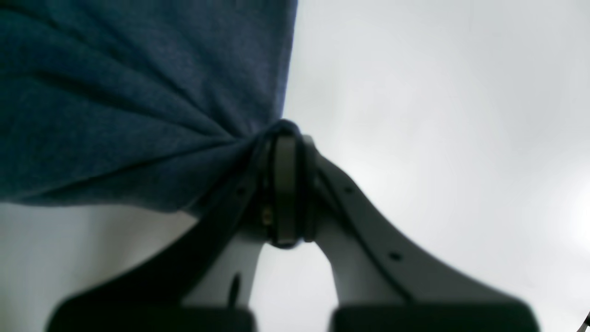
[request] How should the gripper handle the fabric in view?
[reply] Pinch it firmly and lift gently.
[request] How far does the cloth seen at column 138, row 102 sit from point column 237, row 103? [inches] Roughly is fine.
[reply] 2 inches
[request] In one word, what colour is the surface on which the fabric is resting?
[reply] White
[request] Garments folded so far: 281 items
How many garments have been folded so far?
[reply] 281 items
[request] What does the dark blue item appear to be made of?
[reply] It appears to be made of soft woven or knitted fabric.
